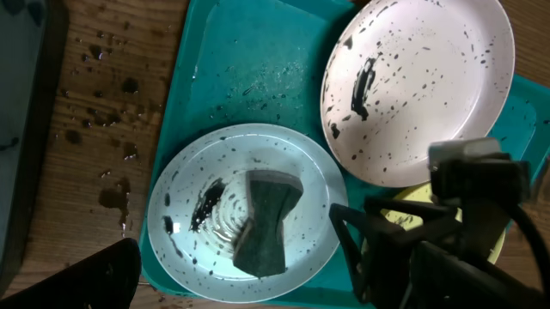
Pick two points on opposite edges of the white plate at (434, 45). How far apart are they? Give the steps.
Real size ~ 17.7 cm
Edges: (321, 93), (507, 93)
Apparent size = 507 - 321 = 186 px
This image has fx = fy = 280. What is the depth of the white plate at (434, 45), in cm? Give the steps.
Distance = focal length * real size / apparent size = 280 * 17.7 / 186 = 26.6 cm
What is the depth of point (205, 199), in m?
0.264
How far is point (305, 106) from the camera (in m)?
0.260
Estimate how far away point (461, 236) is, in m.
0.170
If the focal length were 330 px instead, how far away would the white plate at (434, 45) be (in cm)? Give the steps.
Distance = focal length * real size / apparent size = 330 * 17.7 / 186 = 31.4 cm
